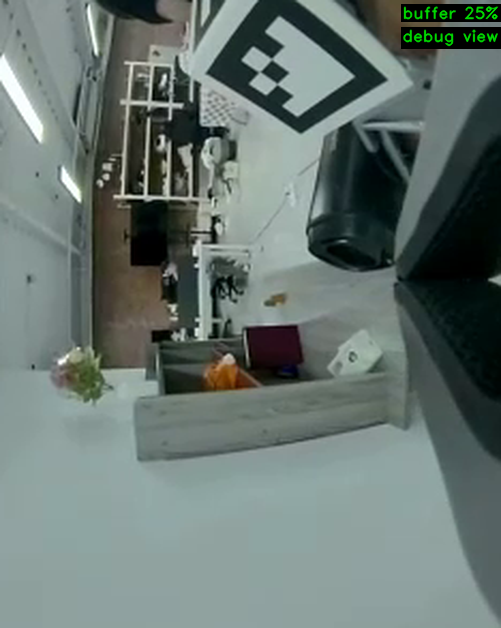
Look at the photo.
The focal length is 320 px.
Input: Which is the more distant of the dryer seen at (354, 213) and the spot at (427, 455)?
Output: spot at (427, 455)
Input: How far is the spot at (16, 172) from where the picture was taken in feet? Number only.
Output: 9.2
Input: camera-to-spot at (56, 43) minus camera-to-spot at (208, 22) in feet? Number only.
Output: 10.0
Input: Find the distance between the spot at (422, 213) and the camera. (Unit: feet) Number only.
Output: 0.3
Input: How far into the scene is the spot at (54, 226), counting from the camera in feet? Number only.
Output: 13.0
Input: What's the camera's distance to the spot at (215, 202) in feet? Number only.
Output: 16.8
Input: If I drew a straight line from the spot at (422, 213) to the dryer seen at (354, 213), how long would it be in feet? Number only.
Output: 0.4
